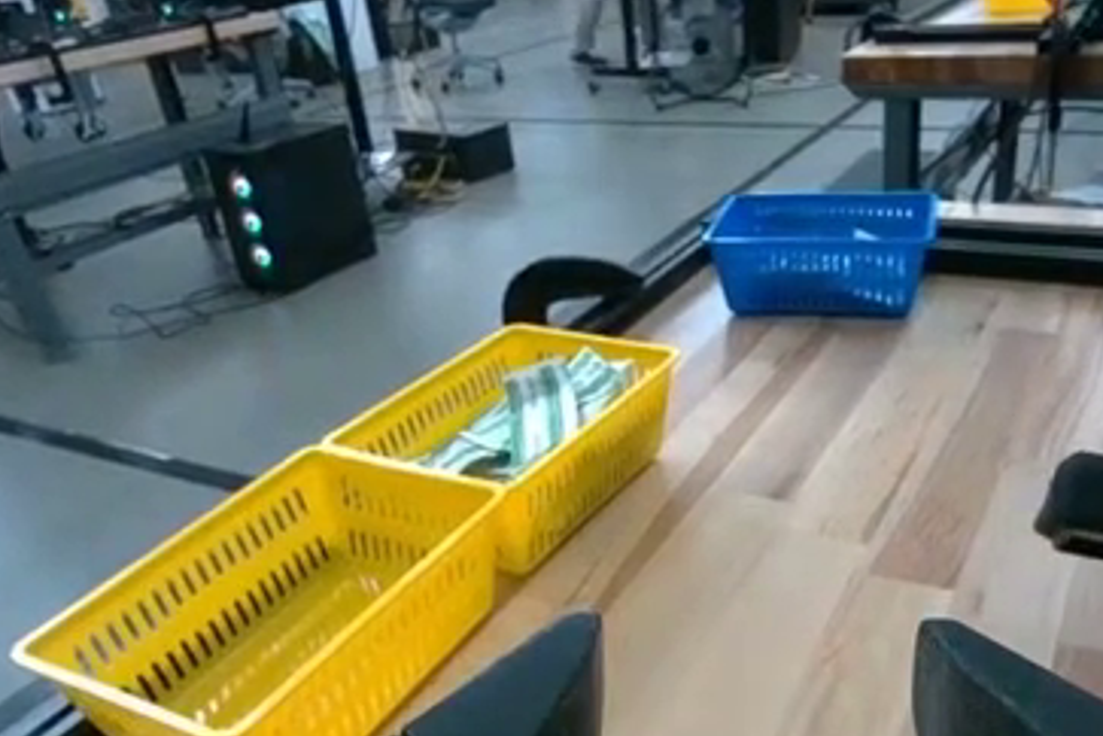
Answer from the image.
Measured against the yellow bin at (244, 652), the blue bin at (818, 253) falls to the right in the image.
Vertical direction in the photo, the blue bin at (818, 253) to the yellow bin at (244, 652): down.
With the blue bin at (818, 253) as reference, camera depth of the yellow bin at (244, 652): closer.
